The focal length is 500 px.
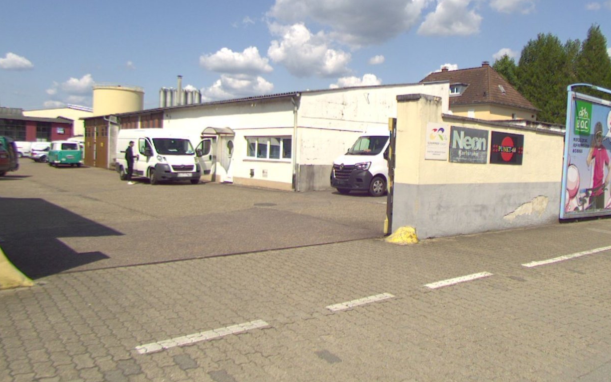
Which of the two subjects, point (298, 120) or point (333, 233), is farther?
point (298, 120)

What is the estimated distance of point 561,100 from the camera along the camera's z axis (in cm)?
5139

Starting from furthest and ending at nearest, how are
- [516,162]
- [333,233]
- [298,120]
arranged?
[298,120]
[516,162]
[333,233]

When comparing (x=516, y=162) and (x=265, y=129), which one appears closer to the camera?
(x=516, y=162)

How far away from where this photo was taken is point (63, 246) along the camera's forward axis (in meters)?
7.24

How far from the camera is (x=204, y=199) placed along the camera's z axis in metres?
15.0

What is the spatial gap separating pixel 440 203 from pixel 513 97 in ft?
139

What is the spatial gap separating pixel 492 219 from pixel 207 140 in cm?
1804

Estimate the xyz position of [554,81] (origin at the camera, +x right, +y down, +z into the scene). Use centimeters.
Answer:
(2792, -1181, 5384)

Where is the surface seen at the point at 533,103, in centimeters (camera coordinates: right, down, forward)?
(2279, -838, 4812)

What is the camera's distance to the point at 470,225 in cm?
903

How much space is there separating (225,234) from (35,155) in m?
43.1

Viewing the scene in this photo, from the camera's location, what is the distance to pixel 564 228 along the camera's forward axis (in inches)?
396

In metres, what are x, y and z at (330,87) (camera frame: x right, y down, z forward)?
(0.97, -3.88, 19.22)

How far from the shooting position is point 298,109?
18678 mm

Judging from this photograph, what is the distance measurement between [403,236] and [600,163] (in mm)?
7196

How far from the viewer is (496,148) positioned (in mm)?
9329

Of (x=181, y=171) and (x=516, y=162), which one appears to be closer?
(x=516, y=162)

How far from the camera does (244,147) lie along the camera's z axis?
72.5 ft

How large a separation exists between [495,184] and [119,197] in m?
11.2

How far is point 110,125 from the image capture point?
118 ft

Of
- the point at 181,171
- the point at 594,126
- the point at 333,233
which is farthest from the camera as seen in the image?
the point at 181,171

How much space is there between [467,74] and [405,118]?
4421cm
